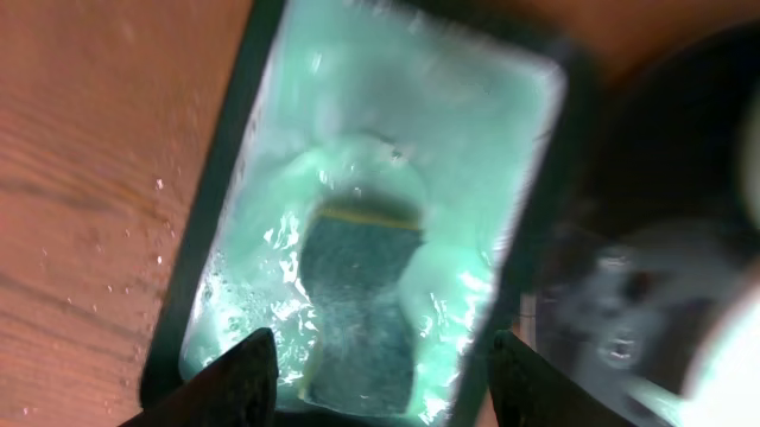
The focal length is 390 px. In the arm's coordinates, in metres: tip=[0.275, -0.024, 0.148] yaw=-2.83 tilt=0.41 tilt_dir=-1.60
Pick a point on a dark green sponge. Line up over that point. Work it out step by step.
Dark green sponge: at (361, 301)
Going straight down, the gripper lands at: (347, 256)
Error right in the image ≈ 0.009 m
Error up in the image ≈ -0.028 m
Image right, in the arm's axes = (cos(yaw), sin(yaw)) = (cos(-2.83), sin(-2.83)) = (-0.952, -0.307)
Image up, in the arm's axes = (-sin(yaw), cos(yaw)) = (0.307, -0.952)
Move = error right × image right + error up × image up = 0.009 × (-0.952, -0.307) + (-0.028) × (0.307, -0.952) = (-0.017, 0.024) m
New position = tip + move = (0.275, -0.024) + (-0.017, 0.024) = (0.258, 0.000) m
Length of the move = √((-0.017)² + 0.024²) = 0.029 m
Lined up before the move (within 0.02 m)? 0.029 ≥ 0.02, so no
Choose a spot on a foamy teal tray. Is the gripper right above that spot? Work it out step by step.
Foamy teal tray: at (233, 151)
Going straight down, the gripper lands at: (347, 256)
Error right in the image ≈ -0.065 m
Error up in the image ≈ 0.061 m
Image right, in the arm's axes = (cos(yaw), sin(yaw)) = (cos(-2.83), sin(-2.83)) = (-0.952, -0.307)
Image up, in the arm's axes = (-sin(yaw), cos(yaw)) = (0.307, -0.952)
Move = error right × image right + error up × image up = -0.065 × (-0.952, -0.307) + 0.061 × (0.307, -0.952) = (0.081, -0.038) m
New position = tip + move = (0.275, -0.024) + (0.081, -0.038) = (0.356, -0.062) m
Length of the move = √(0.081² + (-0.038)²) = 0.089 m
Lined up (within 0.02 m)? 0.089 ≥ 0.02, so no
